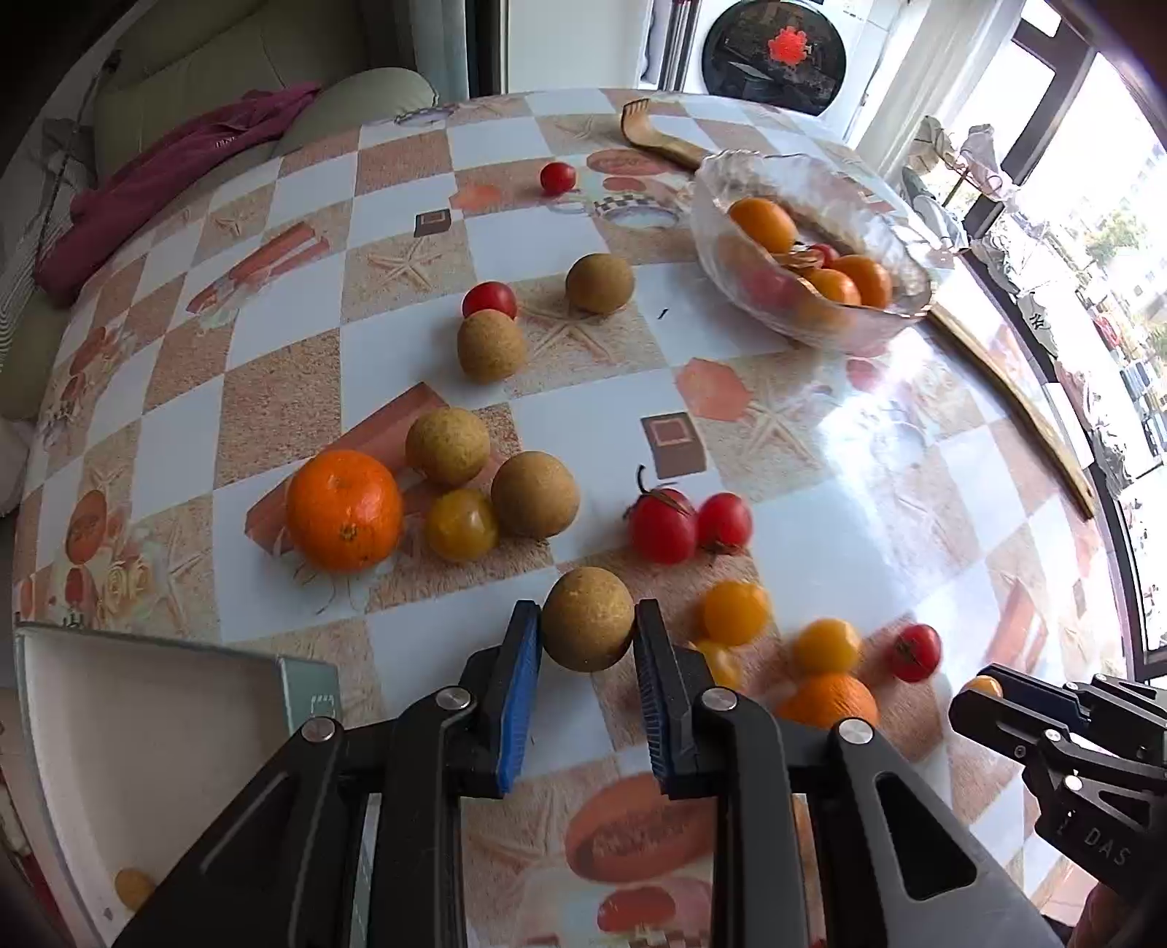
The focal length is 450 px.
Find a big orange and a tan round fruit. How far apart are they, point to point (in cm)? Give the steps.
Big orange: pixel (343, 509), depth: about 11.2 cm
Tan round fruit: pixel (588, 618), depth: about 10.6 cm
Offset across the image: about 7.3 cm
Depth offset = 11.2 - 10.6 = 0.6 cm
Total distance = sqrt(offset across the image^2 + depth offset^2) = sqrt(7.3^2 + 0.6^2) = 7.3 cm
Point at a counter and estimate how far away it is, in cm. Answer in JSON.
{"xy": [839, 511], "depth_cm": 15.7}
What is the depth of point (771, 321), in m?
0.171
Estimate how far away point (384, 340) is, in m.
0.167
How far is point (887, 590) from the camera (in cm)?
14.8
